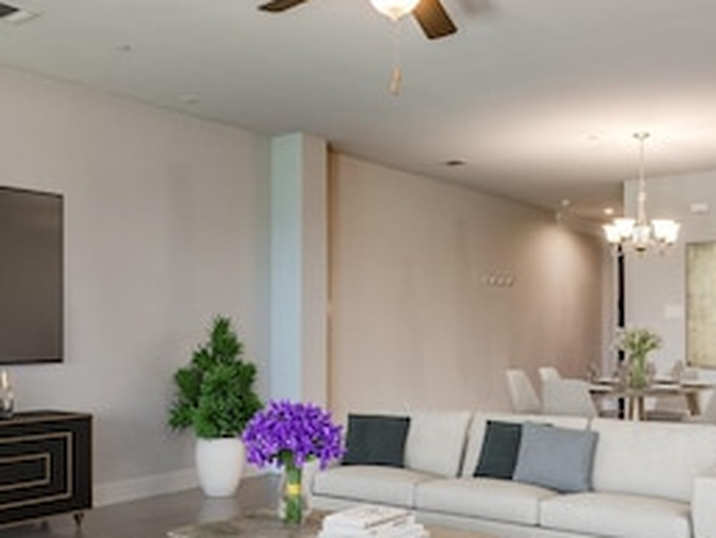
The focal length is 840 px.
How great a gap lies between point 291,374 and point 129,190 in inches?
79.6

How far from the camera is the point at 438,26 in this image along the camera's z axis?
3755 millimetres

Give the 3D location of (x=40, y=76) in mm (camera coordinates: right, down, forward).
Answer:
(-2136, -1298, 6132)

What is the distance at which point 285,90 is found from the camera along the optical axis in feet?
20.5

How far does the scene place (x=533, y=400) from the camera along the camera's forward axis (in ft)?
25.8

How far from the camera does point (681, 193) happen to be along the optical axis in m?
9.14

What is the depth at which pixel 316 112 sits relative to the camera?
22.5 feet

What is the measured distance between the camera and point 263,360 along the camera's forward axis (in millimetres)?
7541

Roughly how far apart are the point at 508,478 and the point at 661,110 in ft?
11.2

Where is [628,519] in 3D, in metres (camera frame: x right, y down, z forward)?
(1.35, 1.25, 3.99)

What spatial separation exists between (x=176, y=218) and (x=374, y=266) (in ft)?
8.27

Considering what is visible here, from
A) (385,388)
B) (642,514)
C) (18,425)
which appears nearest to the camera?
(642,514)

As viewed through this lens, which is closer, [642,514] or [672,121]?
[642,514]

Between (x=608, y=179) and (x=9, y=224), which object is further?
(x=608, y=179)

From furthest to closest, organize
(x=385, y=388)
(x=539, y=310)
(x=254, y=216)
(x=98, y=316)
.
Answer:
1. (x=539, y=310)
2. (x=385, y=388)
3. (x=254, y=216)
4. (x=98, y=316)

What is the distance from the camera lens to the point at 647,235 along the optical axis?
7395 mm

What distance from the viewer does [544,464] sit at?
15.1ft

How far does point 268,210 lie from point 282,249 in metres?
0.39

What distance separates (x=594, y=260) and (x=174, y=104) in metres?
8.44

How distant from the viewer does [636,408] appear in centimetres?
695

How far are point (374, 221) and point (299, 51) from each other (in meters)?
3.60

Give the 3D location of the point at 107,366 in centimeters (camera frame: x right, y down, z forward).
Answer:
(-181, 73, 640)

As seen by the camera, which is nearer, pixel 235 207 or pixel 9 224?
pixel 9 224
